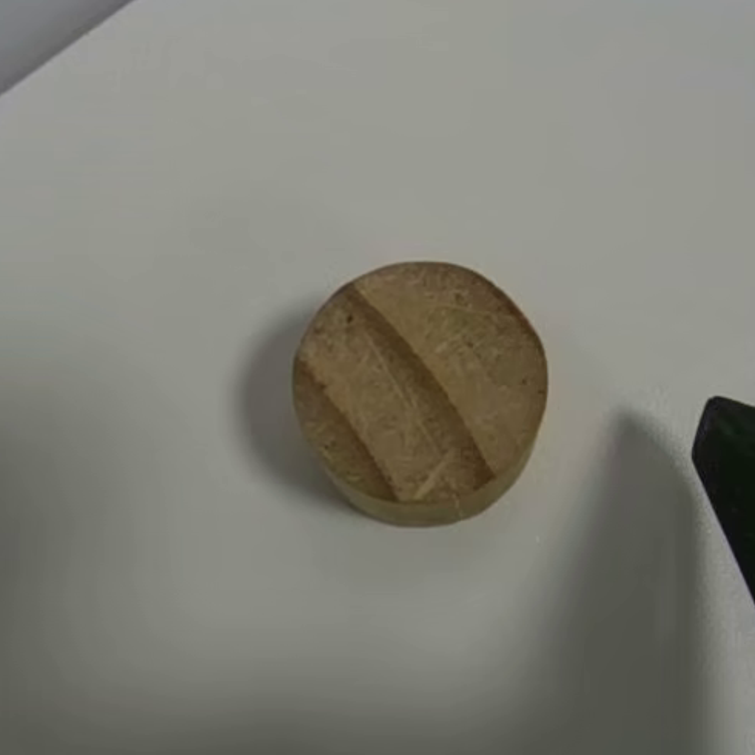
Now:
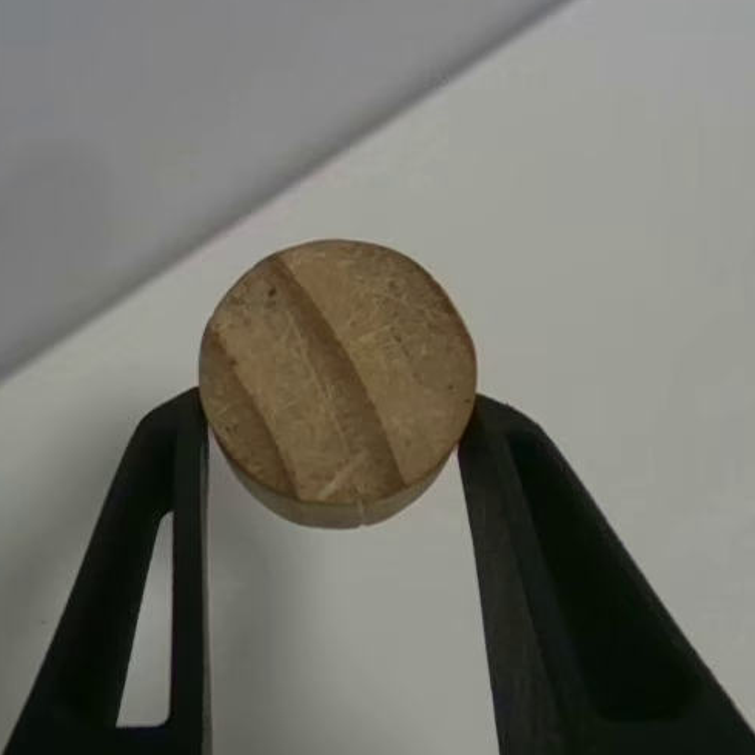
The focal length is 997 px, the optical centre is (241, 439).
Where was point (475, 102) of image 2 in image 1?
out of view
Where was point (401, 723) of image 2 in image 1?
[370, 614]
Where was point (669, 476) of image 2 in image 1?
[729, 289]
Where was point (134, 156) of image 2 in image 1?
out of view
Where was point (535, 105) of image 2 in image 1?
out of view
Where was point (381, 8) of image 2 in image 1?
out of view
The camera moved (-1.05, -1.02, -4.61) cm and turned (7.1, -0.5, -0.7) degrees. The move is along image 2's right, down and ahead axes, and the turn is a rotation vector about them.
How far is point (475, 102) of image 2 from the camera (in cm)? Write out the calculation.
In image 1: out of view, so can't triangulate
Estimated depth ≈ 21.9 cm
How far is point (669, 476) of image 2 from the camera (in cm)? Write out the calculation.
In image 1: (729, 289)
Lens distortion: small
Corrected for the turn = (729, 289) rotated by (-7.1, 0.5, 0.7) degrees = (736, 419)
Parallax in x = 736 − 669 = 67 px
Pixels from centre = 736 − 241 = 495 px
Depth = (focal length × move right − pixels from centre × move ahead) / parallax = (997 × (-1.05) − 495 × (-4.61)) / 67 = (-1046.85 − (-2281.95)) / 67 = 1235.1 / 67 = 18.4 cm
